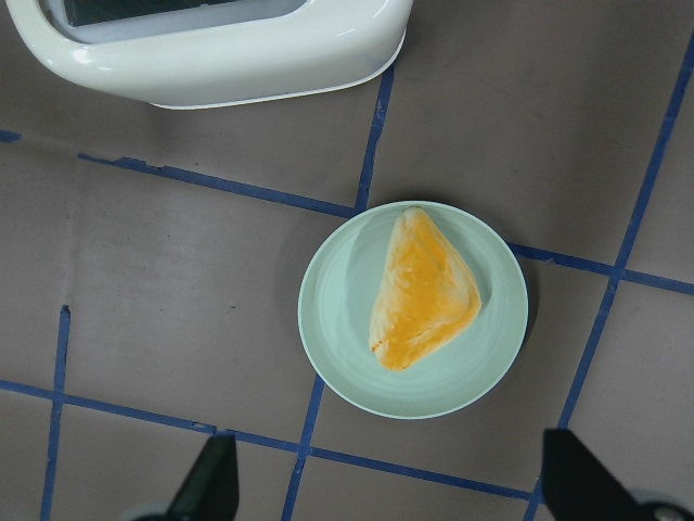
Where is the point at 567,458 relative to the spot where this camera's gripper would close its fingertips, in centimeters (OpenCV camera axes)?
(4.5, -0.7, -3.0)

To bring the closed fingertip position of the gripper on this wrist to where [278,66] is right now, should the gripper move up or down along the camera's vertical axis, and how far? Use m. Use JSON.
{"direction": "up", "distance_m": 0.166}

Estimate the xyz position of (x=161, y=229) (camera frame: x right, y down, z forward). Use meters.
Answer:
(-0.168, -0.028, 0.451)

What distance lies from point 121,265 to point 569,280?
0.404m

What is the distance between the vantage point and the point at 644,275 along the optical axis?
17.68 inches

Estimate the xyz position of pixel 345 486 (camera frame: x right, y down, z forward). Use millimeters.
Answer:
(-4, 226, 504)

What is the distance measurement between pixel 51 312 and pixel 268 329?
204mm

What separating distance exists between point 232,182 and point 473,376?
10.92 inches

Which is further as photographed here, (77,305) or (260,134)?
(77,305)

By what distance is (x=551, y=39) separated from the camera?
408mm

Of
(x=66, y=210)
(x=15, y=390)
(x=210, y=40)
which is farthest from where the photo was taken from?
(x=15, y=390)

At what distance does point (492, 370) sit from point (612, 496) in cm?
35.7

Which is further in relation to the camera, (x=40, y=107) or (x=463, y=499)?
(x=463, y=499)

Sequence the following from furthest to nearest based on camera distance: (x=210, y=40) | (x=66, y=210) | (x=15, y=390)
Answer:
(x=15, y=390), (x=66, y=210), (x=210, y=40)

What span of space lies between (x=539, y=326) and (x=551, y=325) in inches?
0.42

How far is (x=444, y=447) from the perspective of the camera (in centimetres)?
49.1

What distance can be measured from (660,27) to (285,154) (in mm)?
322

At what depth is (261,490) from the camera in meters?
0.508

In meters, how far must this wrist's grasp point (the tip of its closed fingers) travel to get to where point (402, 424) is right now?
0.345

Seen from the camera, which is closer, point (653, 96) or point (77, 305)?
point (653, 96)

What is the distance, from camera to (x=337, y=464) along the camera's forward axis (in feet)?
1.636

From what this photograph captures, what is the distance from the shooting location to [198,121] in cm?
42.8

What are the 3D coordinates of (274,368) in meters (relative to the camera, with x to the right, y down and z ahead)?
(-0.070, 0.102, 0.478)

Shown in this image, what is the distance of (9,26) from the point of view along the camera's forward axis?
16.35 inches

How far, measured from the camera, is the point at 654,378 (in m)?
0.471

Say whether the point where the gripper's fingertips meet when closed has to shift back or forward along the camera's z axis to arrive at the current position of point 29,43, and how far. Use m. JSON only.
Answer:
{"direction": "forward", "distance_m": 0.105}

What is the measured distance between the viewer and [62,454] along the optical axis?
504 millimetres
